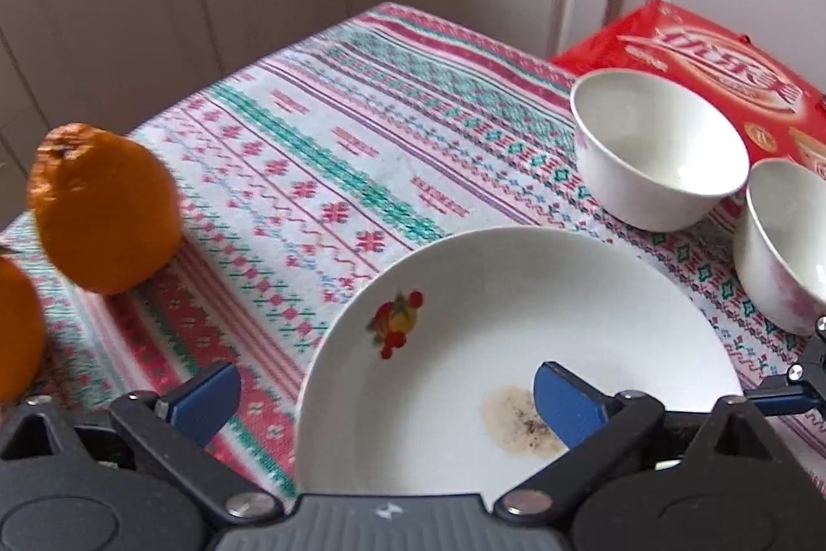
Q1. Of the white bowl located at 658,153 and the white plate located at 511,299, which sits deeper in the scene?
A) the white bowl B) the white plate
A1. A

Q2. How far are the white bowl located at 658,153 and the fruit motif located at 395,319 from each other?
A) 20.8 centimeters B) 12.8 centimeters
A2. A

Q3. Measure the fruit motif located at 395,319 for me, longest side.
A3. 2.7 centimeters.

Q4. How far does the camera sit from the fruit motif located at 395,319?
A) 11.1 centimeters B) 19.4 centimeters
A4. B

